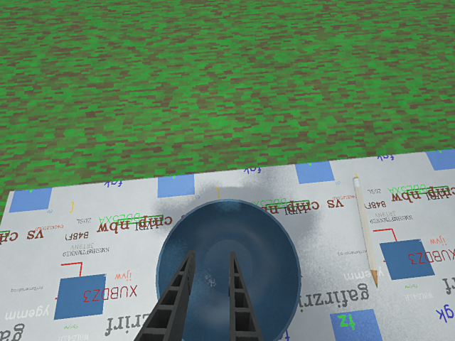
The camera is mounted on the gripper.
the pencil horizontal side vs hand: Right.
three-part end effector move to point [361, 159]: Right: 22.3 cm, up: 0.7 cm, forward: 20.0 cm.
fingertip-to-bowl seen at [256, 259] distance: 14.6 cm.
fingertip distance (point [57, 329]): 25.9 cm.
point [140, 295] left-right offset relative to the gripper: Left: 10.3 cm.
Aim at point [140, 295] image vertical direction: Down.
